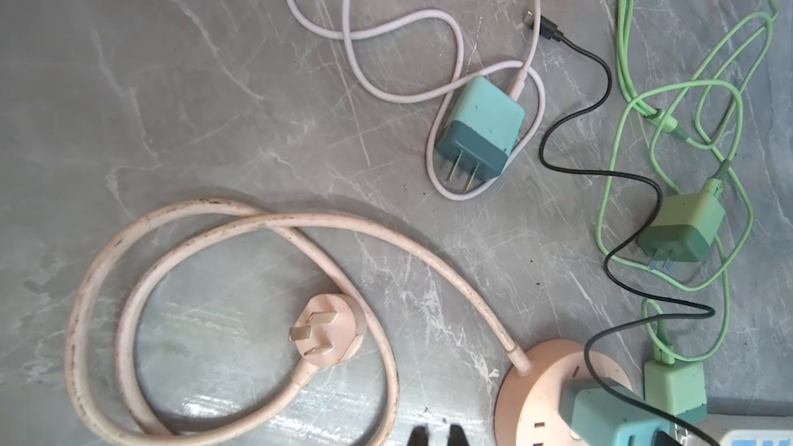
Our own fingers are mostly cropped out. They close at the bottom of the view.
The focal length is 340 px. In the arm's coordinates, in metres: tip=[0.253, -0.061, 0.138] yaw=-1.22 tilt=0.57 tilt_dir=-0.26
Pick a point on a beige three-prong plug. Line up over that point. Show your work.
Beige three-prong plug: pixel (326, 330)
Where the gripper would land: (374, 339)
Gap right in the picture ≈ -0.027 m
Gap up in the picture ≈ 0.010 m
Picture right, in the arm's axes = (cos(yaw), sin(yaw)) = (cos(-1.22), sin(-1.22)) = (0.344, -0.939)
Picture up, in the arm's axes = (-sin(yaw), cos(yaw)) = (0.939, 0.344)
Move = gap right * picture right + gap up * picture up = -0.027 * (0.344, -0.939) + 0.010 * (0.939, 0.344) = (0.000, 0.029) m
New position = tip + move = (0.253, -0.061) + (0.000, 0.029) = (0.253, -0.032) m
Distance to move = sqrt(0.000^2 + 0.029^2) = 0.029 m
Already lined up (within 0.02 m)? 0.029 >= 0.02, so no
